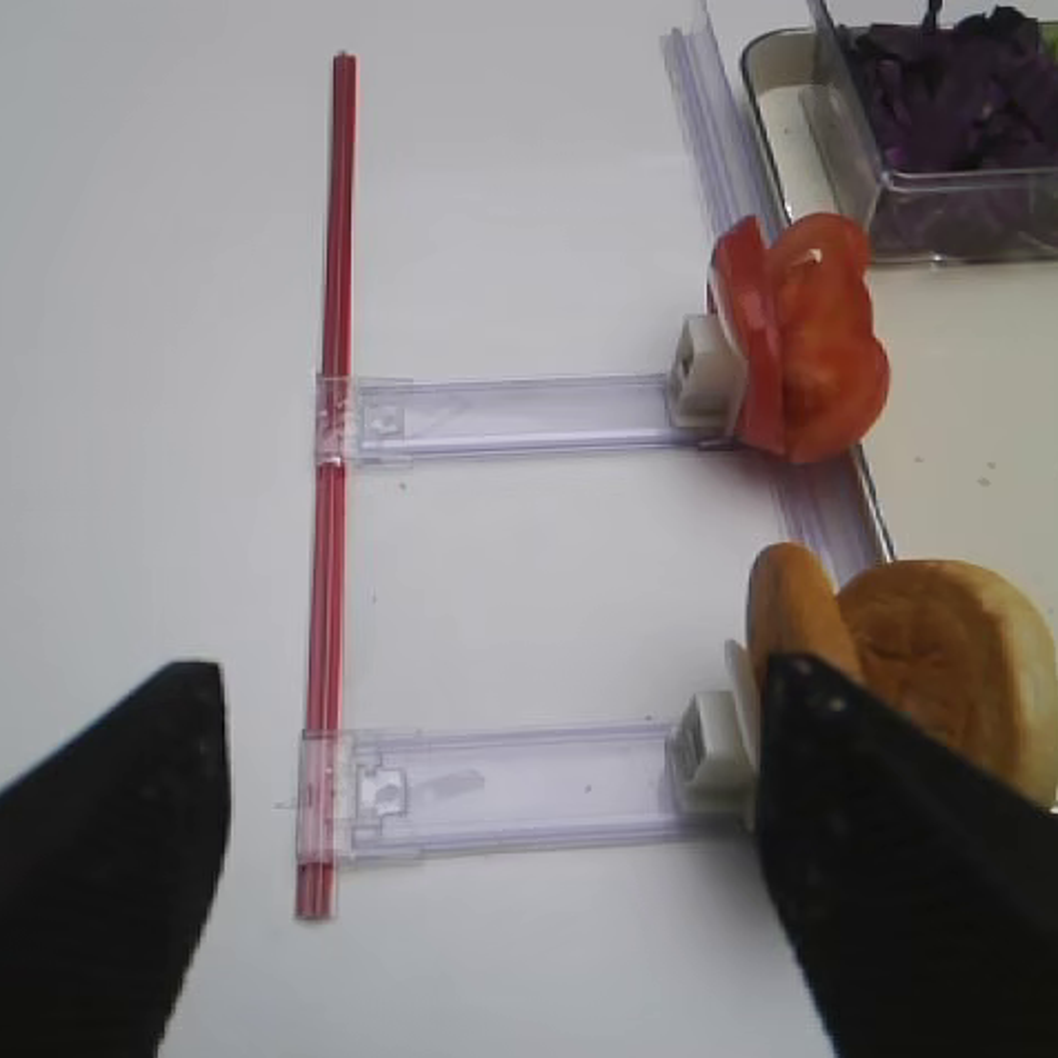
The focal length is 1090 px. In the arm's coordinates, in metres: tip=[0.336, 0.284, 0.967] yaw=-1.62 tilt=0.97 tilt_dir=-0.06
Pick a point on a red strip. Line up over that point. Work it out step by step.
Red strip: pixel (330, 556)
Spot straight below the gripper: (471, 1023)
Offset right in the image ≈ -0.049 m
Offset up in the image ≈ 0.144 m
Image right, in the arm's axes = (cos(yaw), sin(yaw)) = (cos(-1.62), sin(-1.62)) = (-0.049, -0.999)
Image up, in the arm's axes = (-sin(yaw), cos(yaw)) = (0.999, -0.049)
Move = offset right × image right + offset up × image up = -0.049 × (-0.049, -0.999) + 0.144 × (0.999, -0.049) = (0.146, 0.042) m
Target = tip + move = (0.336, 0.284) + (0.146, 0.042) = (0.482, 0.326) m
Distance to move = √(0.146² + 0.042²) = 0.152 m
Already lined up (within 0.02 m)? 0.152 ≥ 0.02, so no
